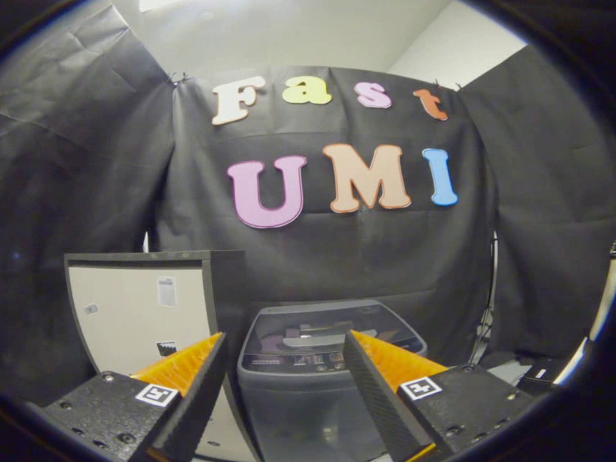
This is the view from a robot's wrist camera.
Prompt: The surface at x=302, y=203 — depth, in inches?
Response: Around 31.2 in.

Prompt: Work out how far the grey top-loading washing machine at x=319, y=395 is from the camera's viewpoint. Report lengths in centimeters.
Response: The grey top-loading washing machine at x=319, y=395 sits about 31.6 cm away.

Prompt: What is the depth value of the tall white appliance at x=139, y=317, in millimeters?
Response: Close to 312 mm.

